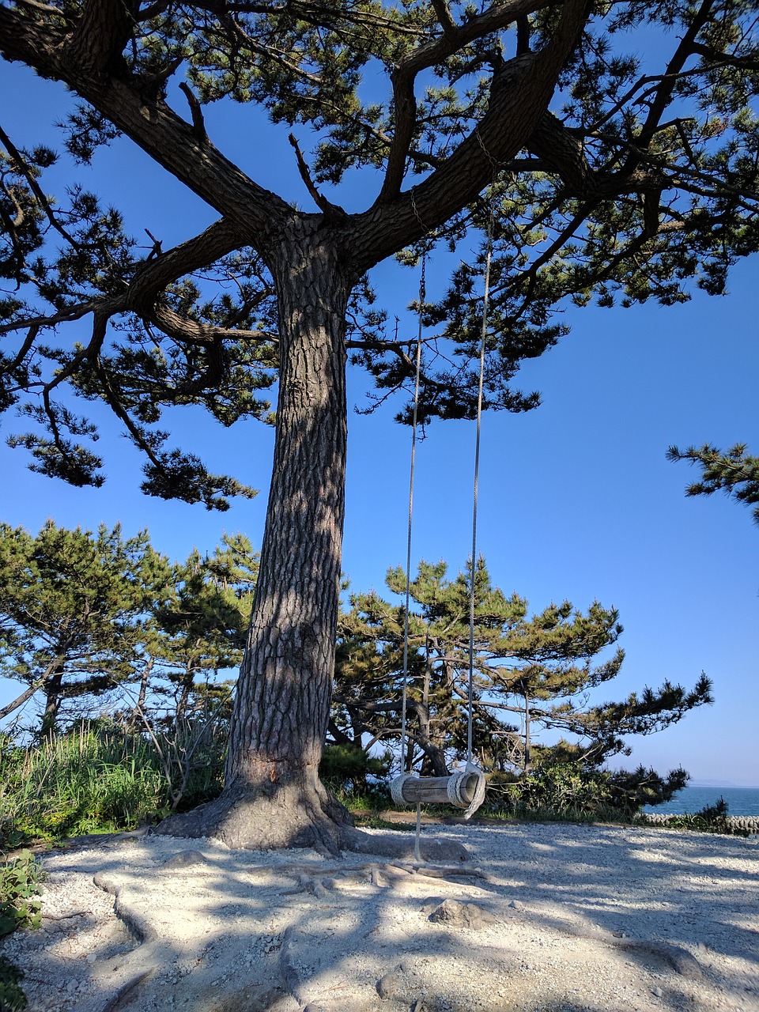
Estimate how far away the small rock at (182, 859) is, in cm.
298.8
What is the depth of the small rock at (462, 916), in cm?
218.4
